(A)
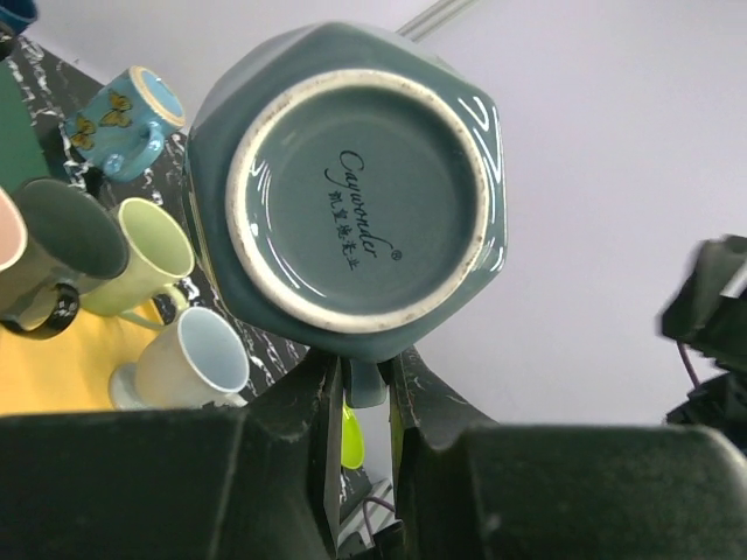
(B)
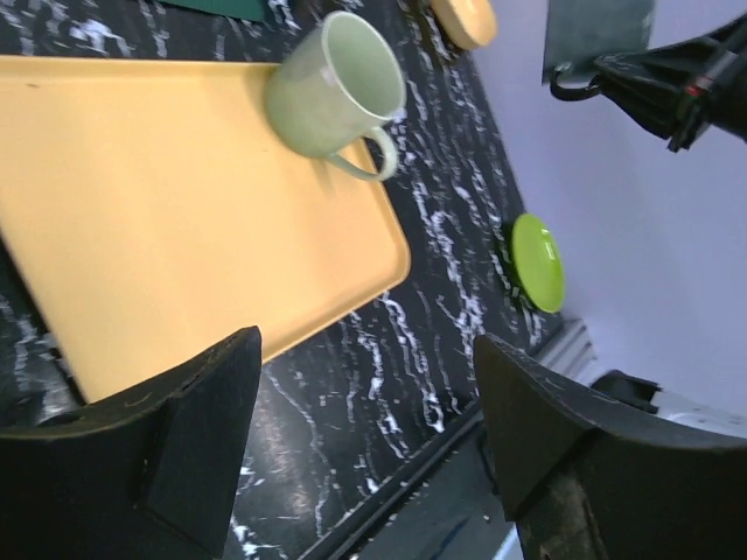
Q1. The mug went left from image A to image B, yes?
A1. No.

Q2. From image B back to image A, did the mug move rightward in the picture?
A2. No.

